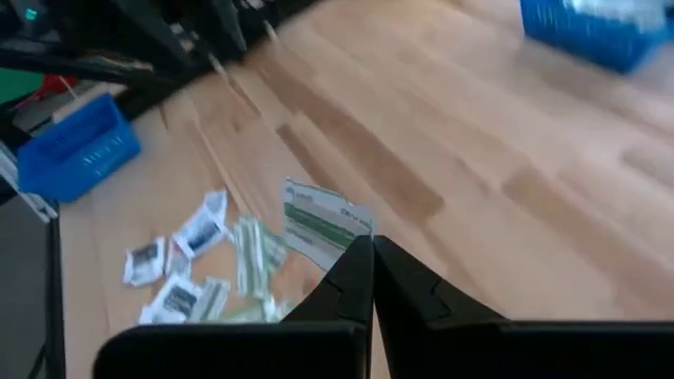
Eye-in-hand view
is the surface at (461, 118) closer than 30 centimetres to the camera No.
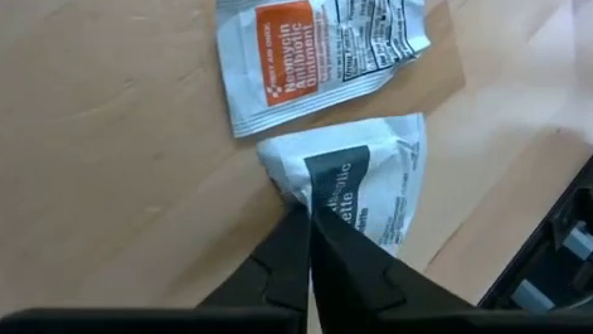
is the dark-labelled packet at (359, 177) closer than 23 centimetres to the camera Yes.
